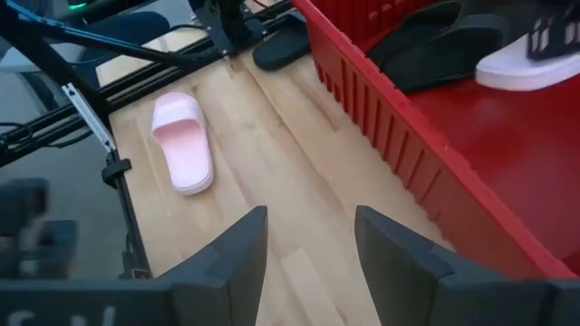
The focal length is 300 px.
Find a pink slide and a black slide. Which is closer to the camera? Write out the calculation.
Pink slide: pixel (178, 128), depth ≈ 59.3 cm
Black slide: pixel (286, 45), depth ≈ 67.4 cm
Compare the depths: 59.3 < 67.4
Closer: pink slide
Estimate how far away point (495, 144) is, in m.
0.499
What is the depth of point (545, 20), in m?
0.324
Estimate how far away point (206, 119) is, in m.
0.639
